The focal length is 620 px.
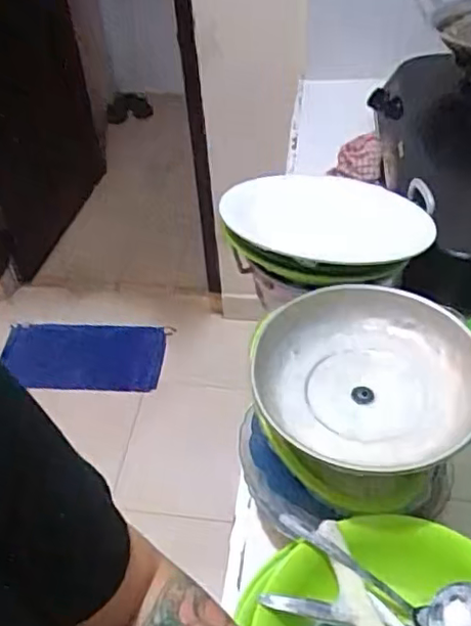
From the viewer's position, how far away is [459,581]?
504 millimetres

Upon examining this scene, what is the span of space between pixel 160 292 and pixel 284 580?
1.656 metres

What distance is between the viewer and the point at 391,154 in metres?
1.046

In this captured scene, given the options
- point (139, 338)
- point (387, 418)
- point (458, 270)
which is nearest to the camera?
point (387, 418)

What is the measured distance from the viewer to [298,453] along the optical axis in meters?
0.593

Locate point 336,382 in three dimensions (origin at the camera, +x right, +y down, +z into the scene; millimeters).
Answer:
(96, 66, 595)

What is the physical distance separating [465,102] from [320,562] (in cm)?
91.7

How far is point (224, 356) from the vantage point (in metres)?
1.940

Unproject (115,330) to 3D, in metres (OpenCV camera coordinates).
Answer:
(-0.373, 0.056, 1.925)

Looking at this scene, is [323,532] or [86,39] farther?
[86,39]

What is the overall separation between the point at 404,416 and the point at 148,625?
0.295 metres

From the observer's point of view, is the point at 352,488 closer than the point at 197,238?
Yes

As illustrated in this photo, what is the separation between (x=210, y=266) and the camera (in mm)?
2016

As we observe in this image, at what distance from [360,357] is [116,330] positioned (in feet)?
4.597

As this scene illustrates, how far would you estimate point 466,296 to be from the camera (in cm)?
80.4

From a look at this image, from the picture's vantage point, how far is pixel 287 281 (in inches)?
28.84

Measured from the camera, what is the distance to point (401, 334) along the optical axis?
24.67 inches

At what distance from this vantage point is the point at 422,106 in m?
1.185

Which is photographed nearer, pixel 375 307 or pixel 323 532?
pixel 323 532

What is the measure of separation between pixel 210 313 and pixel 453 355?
1.461 m

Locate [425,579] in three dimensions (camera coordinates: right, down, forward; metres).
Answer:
(0.157, 0.220, 0.515)

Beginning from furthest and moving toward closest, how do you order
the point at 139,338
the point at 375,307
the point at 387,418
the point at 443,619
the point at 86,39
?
the point at 86,39 → the point at 139,338 → the point at 375,307 → the point at 387,418 → the point at 443,619

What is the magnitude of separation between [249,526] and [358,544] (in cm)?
16.0
